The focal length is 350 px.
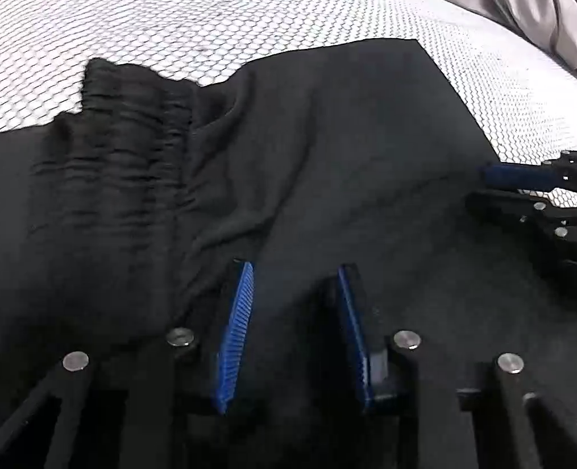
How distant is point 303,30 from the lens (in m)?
0.28

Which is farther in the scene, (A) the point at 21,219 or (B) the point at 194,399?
(A) the point at 21,219

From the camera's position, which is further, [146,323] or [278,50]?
[278,50]

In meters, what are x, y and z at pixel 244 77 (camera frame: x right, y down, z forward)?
(-0.027, -0.093, 0.193)

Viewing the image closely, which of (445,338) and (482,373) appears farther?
(445,338)

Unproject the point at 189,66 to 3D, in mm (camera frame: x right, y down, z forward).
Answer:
(-69, -112, 212)

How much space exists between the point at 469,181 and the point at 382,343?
171 mm

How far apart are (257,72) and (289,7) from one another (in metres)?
0.16

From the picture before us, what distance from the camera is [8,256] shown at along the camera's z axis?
0.12m

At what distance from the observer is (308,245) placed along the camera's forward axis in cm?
15.8

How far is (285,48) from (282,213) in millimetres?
166

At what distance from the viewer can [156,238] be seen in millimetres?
145

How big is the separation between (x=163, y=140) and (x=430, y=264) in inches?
5.99

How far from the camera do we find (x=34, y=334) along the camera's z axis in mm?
113

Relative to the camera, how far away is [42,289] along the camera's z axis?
0.12 metres

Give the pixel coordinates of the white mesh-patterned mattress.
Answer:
(131, 13)

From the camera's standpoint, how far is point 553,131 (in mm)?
346

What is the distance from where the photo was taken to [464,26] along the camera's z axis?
0.43 metres
